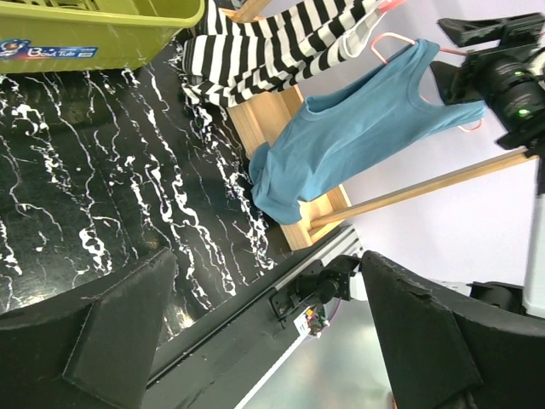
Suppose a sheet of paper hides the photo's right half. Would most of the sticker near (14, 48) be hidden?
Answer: no
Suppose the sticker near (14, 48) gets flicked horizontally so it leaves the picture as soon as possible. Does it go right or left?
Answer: left
